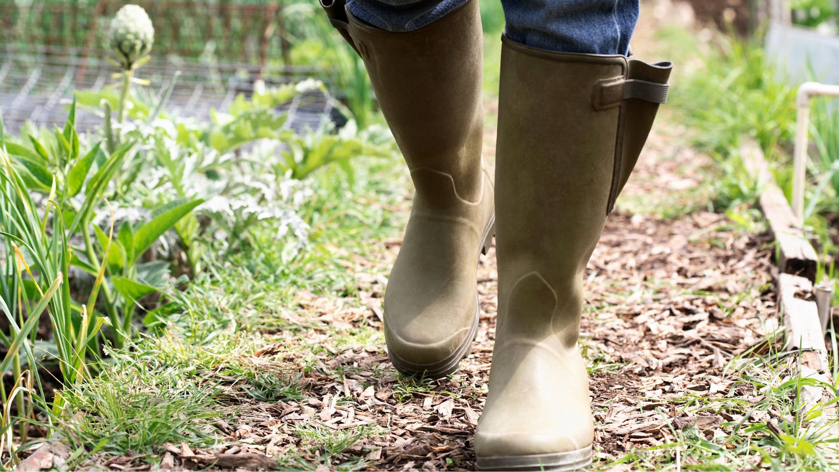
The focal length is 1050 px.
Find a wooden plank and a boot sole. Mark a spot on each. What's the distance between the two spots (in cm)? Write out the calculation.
Wooden plank: at (780, 217), depth ≈ 151.2 cm
Boot sole: at (466, 342), depth ≈ 113.1 cm
Offset across the image ≈ 48.8 cm
Depth offset = 151.2 - 113.1 = 38.1 cm
Straight-line distance = √(offset across the image² + depth offset²) = √(48.8² + 38.1²) = 61.9 cm
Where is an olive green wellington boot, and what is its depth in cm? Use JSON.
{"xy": [556, 238], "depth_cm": 96.0}
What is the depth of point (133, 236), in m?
1.224
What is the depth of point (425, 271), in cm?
113.7
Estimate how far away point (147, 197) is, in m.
1.361
